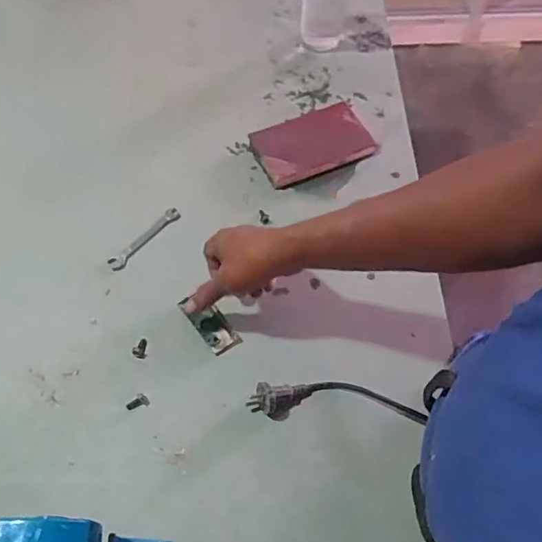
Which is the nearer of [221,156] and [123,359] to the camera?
[123,359]

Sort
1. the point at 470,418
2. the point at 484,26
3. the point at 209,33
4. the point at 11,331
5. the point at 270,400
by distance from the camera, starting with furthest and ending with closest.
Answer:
the point at 484,26, the point at 209,33, the point at 11,331, the point at 270,400, the point at 470,418

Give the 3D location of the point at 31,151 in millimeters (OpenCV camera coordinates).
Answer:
(-341, -166, 755)

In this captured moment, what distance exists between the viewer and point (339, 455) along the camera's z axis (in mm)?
551

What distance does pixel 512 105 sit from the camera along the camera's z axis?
2.21m

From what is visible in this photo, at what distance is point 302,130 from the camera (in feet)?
2.51

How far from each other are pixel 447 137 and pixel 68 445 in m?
1.85

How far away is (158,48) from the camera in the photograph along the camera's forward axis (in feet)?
2.81

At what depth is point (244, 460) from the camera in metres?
0.54

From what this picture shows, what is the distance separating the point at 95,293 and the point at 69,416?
161mm

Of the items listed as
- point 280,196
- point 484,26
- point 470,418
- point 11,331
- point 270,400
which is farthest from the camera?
point 484,26

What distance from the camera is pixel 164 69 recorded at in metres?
0.83

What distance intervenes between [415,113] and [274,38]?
132.9 centimetres

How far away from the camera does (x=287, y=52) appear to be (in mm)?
889

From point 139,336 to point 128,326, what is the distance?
2.0 cm

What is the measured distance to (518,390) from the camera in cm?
32.1

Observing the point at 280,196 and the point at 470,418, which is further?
the point at 280,196

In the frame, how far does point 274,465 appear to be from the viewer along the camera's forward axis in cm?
54.3

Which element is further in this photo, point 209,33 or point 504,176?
point 209,33

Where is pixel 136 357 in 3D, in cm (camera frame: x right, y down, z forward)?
(-15.5, 10.0, 59.1)

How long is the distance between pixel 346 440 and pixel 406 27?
2053 millimetres

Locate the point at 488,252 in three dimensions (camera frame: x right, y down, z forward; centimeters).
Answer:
(16.6, -1.1, 43.3)

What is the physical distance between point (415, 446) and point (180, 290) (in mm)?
317
